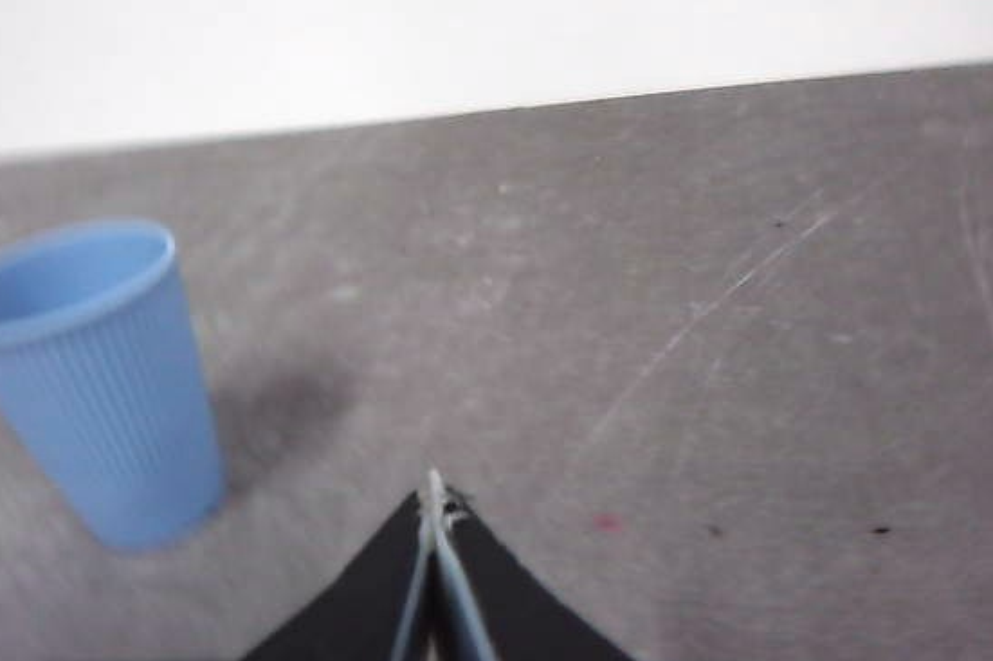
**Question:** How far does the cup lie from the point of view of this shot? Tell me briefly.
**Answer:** 27.2 cm.

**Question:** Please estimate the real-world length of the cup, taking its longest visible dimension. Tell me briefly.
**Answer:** It measures roughly 13.0 cm.

